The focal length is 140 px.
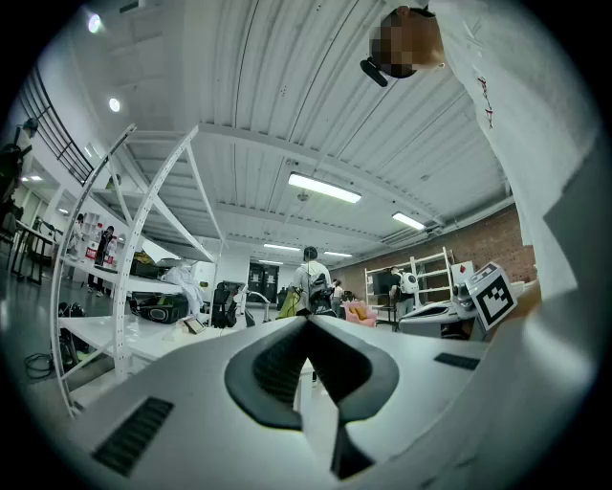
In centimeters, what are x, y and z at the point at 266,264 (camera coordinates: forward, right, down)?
(536.7, -145.6, 86.6)

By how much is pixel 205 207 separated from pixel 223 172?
1.311 meters

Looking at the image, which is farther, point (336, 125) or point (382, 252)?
point (382, 252)

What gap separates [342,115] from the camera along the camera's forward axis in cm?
134.6

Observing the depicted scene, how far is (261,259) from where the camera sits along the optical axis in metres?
5.185

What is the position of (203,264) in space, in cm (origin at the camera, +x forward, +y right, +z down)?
(477.3, -382.6, 85.8)

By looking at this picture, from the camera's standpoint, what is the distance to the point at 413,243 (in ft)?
13.710

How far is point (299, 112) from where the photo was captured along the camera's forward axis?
1.343 m

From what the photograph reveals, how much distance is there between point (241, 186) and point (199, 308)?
2.245 meters

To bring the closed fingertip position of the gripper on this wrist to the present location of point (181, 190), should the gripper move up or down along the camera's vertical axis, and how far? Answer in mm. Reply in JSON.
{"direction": "up", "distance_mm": 538}

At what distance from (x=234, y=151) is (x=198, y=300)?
206.4 cm

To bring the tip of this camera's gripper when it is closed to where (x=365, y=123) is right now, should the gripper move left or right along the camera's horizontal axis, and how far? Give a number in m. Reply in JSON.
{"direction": "right", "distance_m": 0.759}

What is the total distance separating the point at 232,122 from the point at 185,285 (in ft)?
6.287

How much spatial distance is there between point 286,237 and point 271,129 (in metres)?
3.591

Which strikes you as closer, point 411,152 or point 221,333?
point 221,333

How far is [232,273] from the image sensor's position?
5017 millimetres

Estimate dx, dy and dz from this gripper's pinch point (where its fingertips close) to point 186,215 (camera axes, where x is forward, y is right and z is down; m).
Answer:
(1.415, -1.503, -0.387)

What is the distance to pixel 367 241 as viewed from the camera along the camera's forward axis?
15.417 feet

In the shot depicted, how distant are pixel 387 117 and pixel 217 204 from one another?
139.91 inches

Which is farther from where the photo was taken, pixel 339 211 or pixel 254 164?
pixel 339 211

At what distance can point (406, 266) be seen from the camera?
4006mm

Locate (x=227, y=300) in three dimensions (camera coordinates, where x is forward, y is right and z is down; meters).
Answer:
(3.200, -1.926, 1.474)

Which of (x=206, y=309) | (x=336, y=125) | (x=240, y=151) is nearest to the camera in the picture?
(x=336, y=125)

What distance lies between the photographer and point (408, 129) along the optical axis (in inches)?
53.26

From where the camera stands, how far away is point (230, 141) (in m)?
1.442

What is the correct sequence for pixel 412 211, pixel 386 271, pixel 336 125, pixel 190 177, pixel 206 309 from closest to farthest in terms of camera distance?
pixel 190 177
pixel 336 125
pixel 206 309
pixel 412 211
pixel 386 271

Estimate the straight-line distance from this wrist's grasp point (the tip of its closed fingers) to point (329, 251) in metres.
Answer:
5.304
